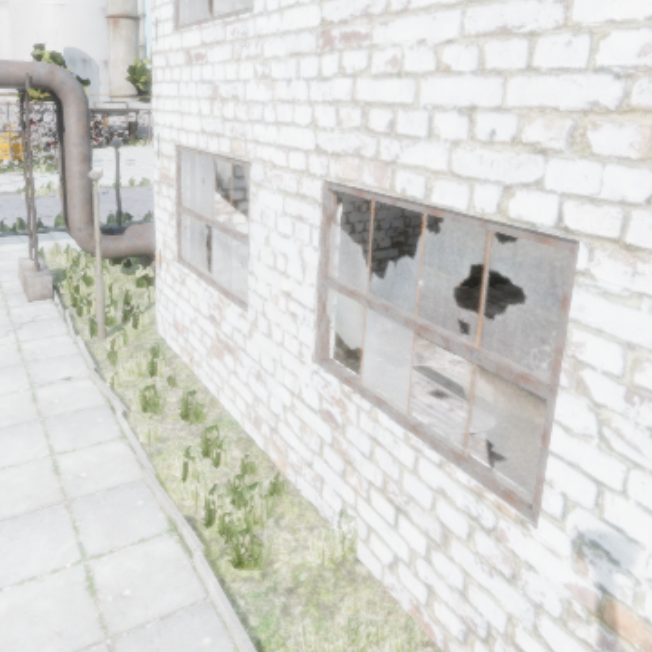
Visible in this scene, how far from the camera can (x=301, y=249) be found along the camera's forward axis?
6612mm

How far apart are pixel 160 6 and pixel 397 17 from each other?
6183mm

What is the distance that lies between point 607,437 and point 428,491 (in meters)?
1.92

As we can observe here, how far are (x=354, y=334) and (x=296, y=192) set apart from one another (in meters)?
4.55

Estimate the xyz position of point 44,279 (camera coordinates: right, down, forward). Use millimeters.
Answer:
(-6520, -1061, 12669)

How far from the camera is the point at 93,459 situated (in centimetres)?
781

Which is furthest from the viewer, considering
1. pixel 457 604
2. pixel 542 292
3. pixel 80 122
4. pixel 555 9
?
pixel 542 292

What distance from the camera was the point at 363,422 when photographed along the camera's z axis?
6.25m

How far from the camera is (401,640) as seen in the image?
570 centimetres

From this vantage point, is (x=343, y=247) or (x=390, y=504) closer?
(x=390, y=504)

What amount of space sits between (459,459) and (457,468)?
0.08 meters

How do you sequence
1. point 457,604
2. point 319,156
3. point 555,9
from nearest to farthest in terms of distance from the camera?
point 555,9 < point 457,604 < point 319,156

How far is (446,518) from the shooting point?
217 inches

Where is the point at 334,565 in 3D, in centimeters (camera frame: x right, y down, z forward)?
(2, 242, 665)

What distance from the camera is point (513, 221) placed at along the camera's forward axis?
426cm

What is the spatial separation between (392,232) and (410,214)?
662mm

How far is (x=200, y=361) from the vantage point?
9.89 meters

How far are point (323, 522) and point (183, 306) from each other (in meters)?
4.61

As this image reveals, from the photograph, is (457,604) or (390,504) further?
(390,504)

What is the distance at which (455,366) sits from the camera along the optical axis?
10.3m

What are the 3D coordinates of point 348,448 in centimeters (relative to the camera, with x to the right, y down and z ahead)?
(19, 123, 656)

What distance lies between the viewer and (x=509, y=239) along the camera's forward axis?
15715 mm

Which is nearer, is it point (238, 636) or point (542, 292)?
point (238, 636)
